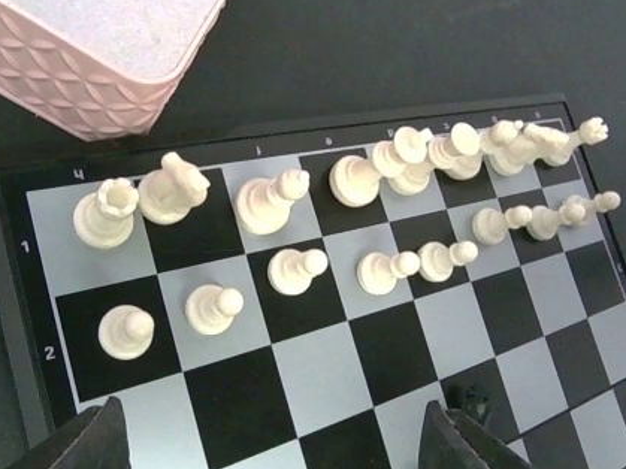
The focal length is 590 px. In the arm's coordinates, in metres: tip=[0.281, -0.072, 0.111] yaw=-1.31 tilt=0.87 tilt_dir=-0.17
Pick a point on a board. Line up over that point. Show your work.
Board: pixel (275, 427)
Going straight down, the gripper lands at: (143, 432)
Offset right in the image ≈ 0.043 m
Offset up in the image ≈ 0.002 m
Image right, in the arm's axes = (cos(yaw), sin(yaw)) = (cos(-1.31), sin(-1.31)) = (0.258, -0.966)
Image up, in the arm's axes = (-sin(yaw), cos(yaw)) = (0.966, 0.258)
Move = offset right × image right + offset up × image up = 0.043 × (0.258, -0.966) + 0.002 × (0.966, 0.258) = (0.013, -0.041) m
Goal = tip + move = (0.281, -0.072) + (0.013, -0.041) = (0.294, -0.113) m
Length of the move = √(0.013² + (-0.041)²) = 0.043 m
Already lined up (within 0.02 m)? 0.043 ≥ 0.02, so no
